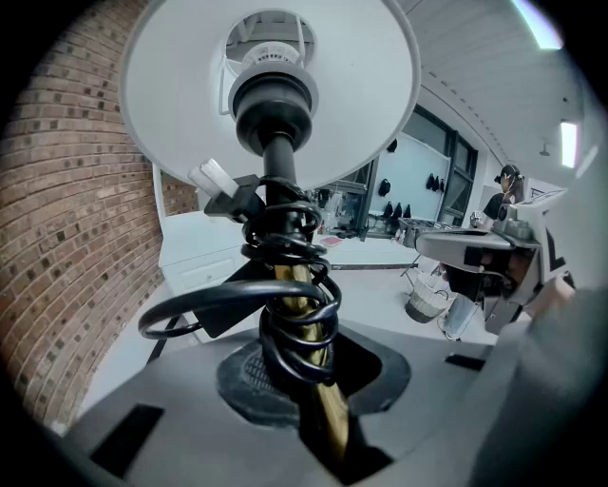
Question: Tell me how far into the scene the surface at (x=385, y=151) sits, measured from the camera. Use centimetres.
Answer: 161.4

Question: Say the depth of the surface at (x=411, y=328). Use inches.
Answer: 42.8

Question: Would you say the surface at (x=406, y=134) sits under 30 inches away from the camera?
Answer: Nope.

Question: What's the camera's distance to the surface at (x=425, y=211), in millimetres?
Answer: 2086

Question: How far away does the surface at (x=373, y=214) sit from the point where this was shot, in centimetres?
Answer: 195.5

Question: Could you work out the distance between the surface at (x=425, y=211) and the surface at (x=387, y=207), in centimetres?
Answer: 90.4

